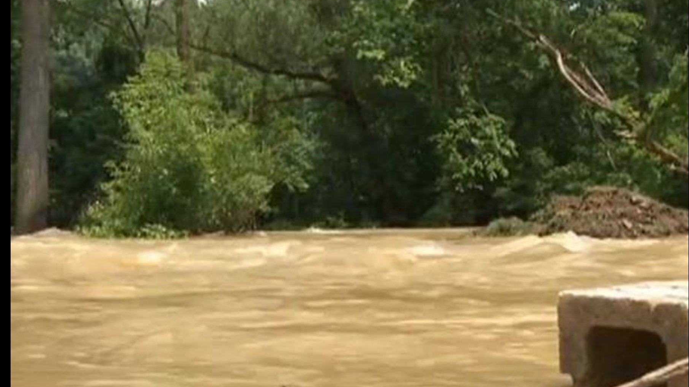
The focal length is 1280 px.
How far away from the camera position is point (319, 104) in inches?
943

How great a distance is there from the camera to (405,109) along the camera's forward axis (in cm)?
2201

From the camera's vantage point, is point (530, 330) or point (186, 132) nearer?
point (530, 330)

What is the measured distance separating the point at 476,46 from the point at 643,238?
8575 millimetres

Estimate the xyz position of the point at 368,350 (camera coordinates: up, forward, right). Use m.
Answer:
(-0.68, 5.60, 0.11)

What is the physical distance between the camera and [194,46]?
22.9 metres

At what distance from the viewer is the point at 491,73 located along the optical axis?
21.1 metres

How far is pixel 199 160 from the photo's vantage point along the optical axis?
16773 mm

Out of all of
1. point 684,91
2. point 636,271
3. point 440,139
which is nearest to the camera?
point 684,91

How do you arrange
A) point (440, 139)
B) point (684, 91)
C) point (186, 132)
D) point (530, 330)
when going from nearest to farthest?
point (684, 91) → point (530, 330) → point (186, 132) → point (440, 139)

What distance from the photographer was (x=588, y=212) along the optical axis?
1402 cm

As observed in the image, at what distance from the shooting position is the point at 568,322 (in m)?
4.16

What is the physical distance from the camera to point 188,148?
16.6 metres

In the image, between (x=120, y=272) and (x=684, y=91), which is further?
(x=120, y=272)

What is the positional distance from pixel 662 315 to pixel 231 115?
707 inches

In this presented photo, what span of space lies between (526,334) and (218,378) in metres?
1.80

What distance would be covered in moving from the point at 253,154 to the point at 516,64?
17.4 ft

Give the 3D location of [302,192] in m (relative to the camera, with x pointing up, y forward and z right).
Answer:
(0.02, 22.66, -0.74)

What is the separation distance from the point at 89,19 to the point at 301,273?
53.6ft

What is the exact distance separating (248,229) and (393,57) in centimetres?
479

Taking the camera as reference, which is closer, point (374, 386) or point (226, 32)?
point (374, 386)

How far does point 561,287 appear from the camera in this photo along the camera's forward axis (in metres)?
8.53

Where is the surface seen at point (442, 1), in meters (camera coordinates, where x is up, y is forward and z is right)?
(3.18, 21.17, 1.62)
